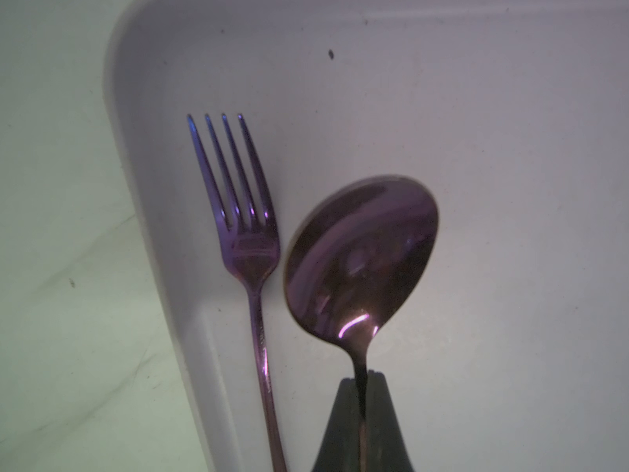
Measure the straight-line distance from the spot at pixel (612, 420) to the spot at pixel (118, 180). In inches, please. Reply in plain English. My estimate is 11.1 in.
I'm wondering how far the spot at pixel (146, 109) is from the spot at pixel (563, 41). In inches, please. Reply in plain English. The distance is about 6.4 in.
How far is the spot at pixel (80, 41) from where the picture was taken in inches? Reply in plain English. About 3.9 in from the camera.
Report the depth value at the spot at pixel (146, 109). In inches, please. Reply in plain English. Maybe 4.1 in.
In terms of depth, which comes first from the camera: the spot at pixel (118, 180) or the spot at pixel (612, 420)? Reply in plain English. I'd say the spot at pixel (118, 180).
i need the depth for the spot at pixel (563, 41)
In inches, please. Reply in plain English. Maybe 3.7 in.
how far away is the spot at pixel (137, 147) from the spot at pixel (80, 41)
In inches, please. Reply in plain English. 1.4 in
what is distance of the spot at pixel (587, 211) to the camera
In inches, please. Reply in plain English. Looks like 4.3 in.
